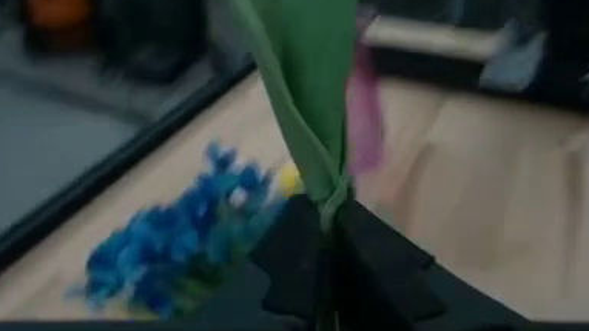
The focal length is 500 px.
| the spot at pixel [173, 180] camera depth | 49.3 cm |
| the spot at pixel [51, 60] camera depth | 270.7 cm |
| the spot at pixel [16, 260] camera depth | 41.0 cm |
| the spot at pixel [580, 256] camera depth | 39.2 cm |
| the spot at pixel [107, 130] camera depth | 210.8 cm |
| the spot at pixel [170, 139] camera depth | 55.2 cm |
